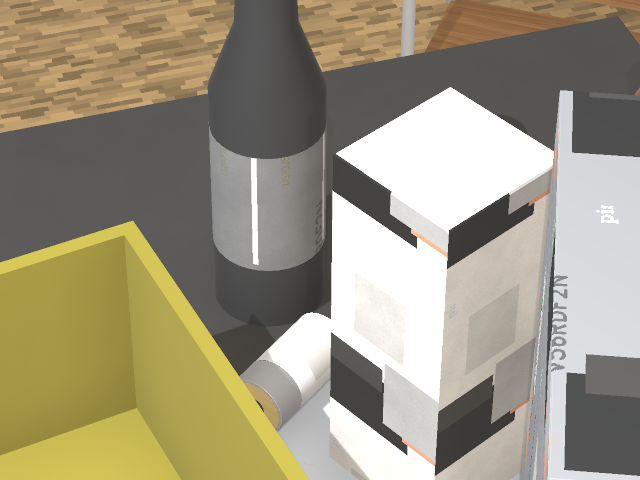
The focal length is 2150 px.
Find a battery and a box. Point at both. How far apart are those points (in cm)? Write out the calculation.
Battery: at (291, 369), depth ≈ 108.0 cm
Box: at (436, 294), depth ≈ 93.7 cm
Gap in the image plane ≈ 7.7 cm
Depth gap = 108.0 − 93.7 = 14.3 cm
Distance = √(gap in the image plane² + depth gap²) = √(7.7² + 14.3²) = 16.2 cm
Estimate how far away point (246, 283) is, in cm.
113.4
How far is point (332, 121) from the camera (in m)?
1.286
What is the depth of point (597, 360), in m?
0.746
